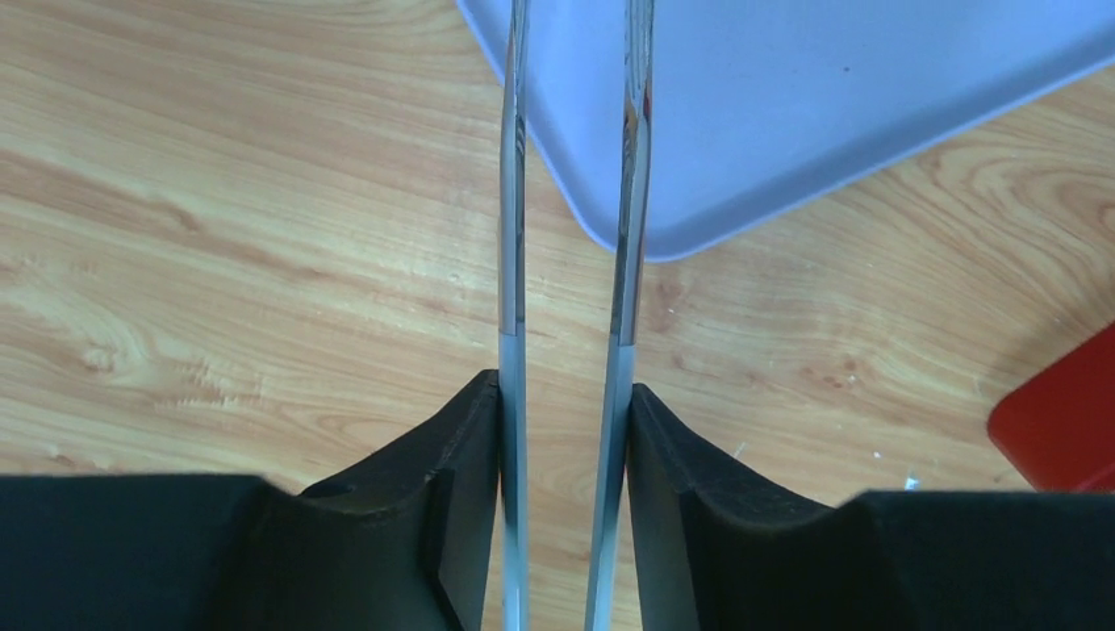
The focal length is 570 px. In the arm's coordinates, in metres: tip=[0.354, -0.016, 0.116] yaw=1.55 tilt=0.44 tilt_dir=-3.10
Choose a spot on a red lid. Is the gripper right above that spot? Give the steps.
Red lid: at (1051, 426)
Spot straight below the gripper: (577, 262)
Gap right in the picture ≈ 0.202 m
Gap up in the picture ≈ -0.059 m
Picture right, in the arm's axes = (cos(yaw), sin(yaw)) = (cos(1.55), sin(1.55)) = (0.021, 1.000)
Picture up, in the arm's axes = (-sin(yaw), cos(yaw)) = (-1.000, 0.021)
Move = gap right × picture right + gap up × picture up = 0.202 × (0.021, 1.000) + (-0.059) × (-1.000, 0.021) = (0.063, 0.201) m
Target = tip + move = (0.354, -0.016) + (0.063, 0.201) = (0.417, 0.185) m
Length of the move = √(0.063² + 0.201²) = 0.211 m
Lined up (within 0.02 m)? 0.211 ≥ 0.02, so no
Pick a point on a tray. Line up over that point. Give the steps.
Tray: at (810, 88)
Spot straight below the gripper: (577, 262)
Gap right in the picture ≈ 0.083 m
Gap up in the picture ≈ 0.071 m
Picture right, in the arm's axes = (cos(yaw), sin(yaw)) = (cos(1.55), sin(1.55)) = (0.021, 1.000)
Picture up, in the arm's axes = (-sin(yaw), cos(yaw)) = (-1.000, 0.021)
Move = gap right × picture right + gap up × picture up = 0.083 × (0.021, 1.000) + 0.071 × (-1.000, 0.021) = (-0.069, 0.084) m
Target = tip + move = (0.354, -0.016) + (-0.069, 0.084) = (0.285, 0.068) m
Length of the move = √((-0.069)² + 0.084²) = 0.109 m
Lined up before the move (within 0.02 m)? 0.109 ≥ 0.02, so no
